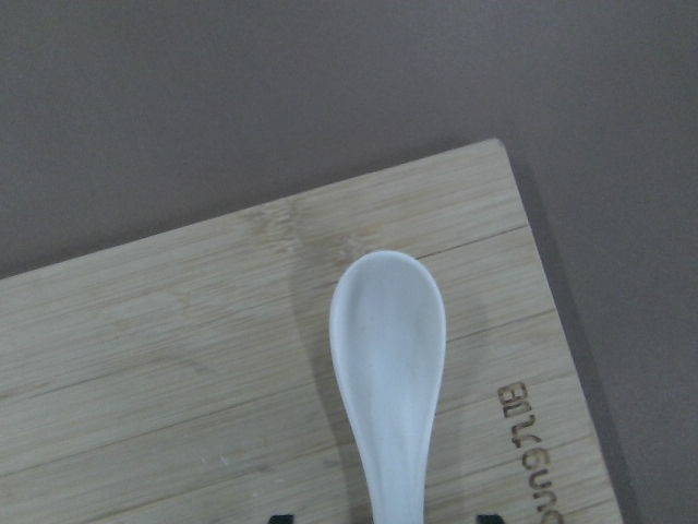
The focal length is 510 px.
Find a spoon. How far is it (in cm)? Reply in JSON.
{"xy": [386, 310], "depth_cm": 16.3}
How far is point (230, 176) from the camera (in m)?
0.192
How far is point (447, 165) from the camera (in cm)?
17.9
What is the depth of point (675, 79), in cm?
20.1
